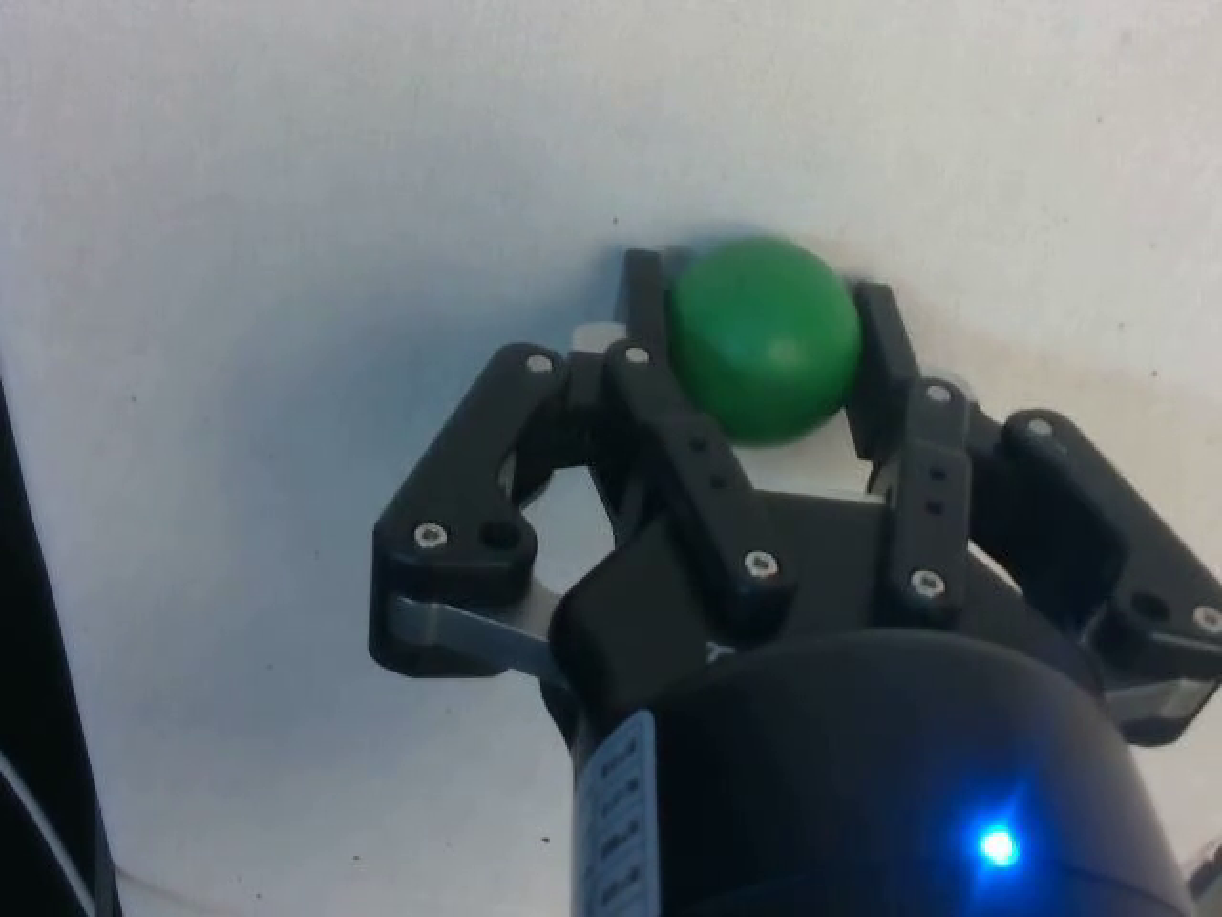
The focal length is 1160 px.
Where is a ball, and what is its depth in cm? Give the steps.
Location: (760, 339)
Opposite edges: (765, 235), (765, 446)
Size in the image = 446 − 235 = 211 px
Actual size ≈ 4.3 cm
Distance from the camera = focal length × actual size ÷ size in the image = 1160 × 4.3 ÷ 211 = 23.6 cm
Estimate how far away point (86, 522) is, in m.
0.31
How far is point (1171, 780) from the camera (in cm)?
36.2
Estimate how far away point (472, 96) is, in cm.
23.2
